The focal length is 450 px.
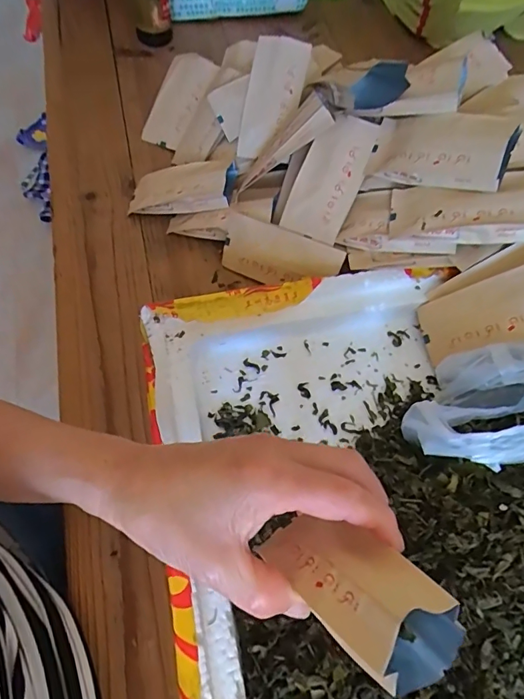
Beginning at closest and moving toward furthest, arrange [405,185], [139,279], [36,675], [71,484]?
[71,484] < [36,675] < [405,185] < [139,279]

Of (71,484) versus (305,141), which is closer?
(71,484)

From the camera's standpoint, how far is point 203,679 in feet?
0.78

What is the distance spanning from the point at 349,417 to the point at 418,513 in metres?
0.09

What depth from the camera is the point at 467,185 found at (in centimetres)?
34.3

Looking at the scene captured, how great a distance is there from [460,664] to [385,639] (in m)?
0.07

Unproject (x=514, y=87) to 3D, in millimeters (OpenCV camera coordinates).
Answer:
(248, -257, 444)

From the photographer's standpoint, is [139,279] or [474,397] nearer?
[474,397]

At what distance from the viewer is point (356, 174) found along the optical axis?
387mm

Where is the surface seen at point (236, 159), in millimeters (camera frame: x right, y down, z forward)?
(-25, -187, 443)

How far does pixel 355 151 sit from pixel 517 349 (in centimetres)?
20.9

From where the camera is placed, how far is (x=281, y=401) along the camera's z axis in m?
0.34

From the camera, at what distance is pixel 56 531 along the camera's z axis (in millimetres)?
357

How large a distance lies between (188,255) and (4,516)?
26.7 cm

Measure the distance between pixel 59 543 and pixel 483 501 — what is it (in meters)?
0.31

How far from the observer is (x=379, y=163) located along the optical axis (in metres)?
0.38

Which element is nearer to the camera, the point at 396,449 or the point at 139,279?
the point at 396,449

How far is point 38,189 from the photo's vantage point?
1.17 meters

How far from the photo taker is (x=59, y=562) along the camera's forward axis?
34.6 centimetres

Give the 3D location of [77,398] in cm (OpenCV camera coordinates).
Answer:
(-15.1, 4.0, 36.9)

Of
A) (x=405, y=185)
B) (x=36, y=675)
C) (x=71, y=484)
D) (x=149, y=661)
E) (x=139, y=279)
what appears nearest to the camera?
(x=71, y=484)

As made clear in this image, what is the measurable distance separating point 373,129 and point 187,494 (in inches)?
13.43

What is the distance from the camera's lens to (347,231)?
0.38 meters
